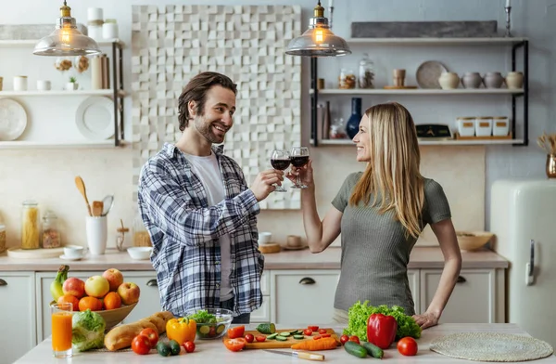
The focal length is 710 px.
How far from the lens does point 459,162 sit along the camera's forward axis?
464cm

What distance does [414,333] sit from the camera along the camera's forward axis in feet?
7.66

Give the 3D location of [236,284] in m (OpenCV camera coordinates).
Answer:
(-0.16, 0.39, 2.71)

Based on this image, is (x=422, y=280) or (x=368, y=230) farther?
(x=422, y=280)

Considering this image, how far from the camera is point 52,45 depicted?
9.30 feet

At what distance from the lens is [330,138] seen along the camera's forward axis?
4.49m

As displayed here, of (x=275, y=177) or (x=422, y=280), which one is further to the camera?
(x=422, y=280)

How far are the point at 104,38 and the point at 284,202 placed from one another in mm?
1532

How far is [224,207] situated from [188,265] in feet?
1.01

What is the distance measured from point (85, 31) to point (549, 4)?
297 centimetres

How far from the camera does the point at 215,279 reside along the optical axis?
265cm

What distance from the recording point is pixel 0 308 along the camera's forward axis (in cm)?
407

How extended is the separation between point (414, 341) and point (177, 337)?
2.43 ft

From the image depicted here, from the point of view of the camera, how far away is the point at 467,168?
15.2ft

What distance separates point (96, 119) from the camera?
4.60 meters

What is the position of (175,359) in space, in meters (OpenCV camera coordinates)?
(-0.31, 0.53, 2.12)

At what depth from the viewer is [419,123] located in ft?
15.1

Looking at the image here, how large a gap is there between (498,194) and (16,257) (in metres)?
2.96

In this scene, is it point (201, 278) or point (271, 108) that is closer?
point (201, 278)

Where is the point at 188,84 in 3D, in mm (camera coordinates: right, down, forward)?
(-353, -382, 2793)

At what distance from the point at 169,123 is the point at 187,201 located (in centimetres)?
209
